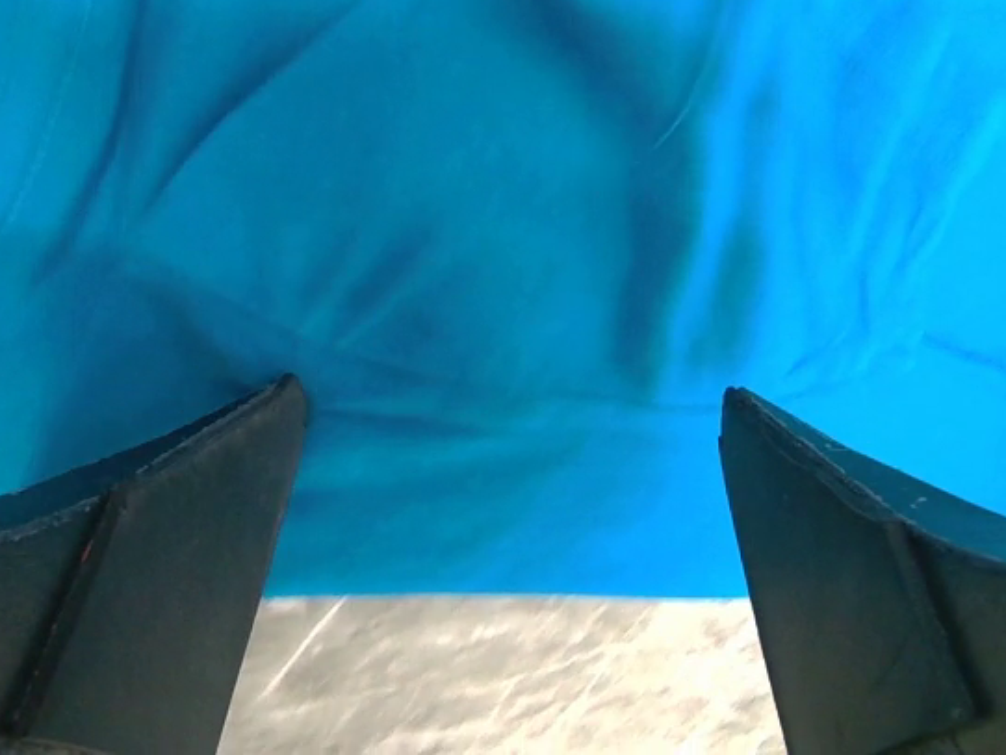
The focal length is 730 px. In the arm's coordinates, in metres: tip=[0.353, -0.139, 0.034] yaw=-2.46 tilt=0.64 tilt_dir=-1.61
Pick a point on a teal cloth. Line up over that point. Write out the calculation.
Teal cloth: at (529, 156)
Spot straight below the gripper: (471, 357)
Error right in the image: about 0.015 m
Error up in the image: about 0.045 m
Image right, in the arm's axes = (cos(yaw), sin(yaw)) = (cos(-2.46), sin(-2.46)) = (-0.777, -0.630)
Image up, in the arm's axes = (-sin(yaw), cos(yaw)) = (0.630, -0.777)
Move = error right * image right + error up * image up = 0.015 * (-0.777, -0.630) + 0.045 * (0.630, -0.777) = (0.017, -0.044) m
Goal = tip + move = (0.353, -0.139) + (0.017, -0.044) = (0.370, -0.183) m
Length of the move = sqrt(0.017^2 + (-0.044)^2) = 0.047 m
Lined up to begin with (within 0.02 m)? 0.047 >= 0.02, so no
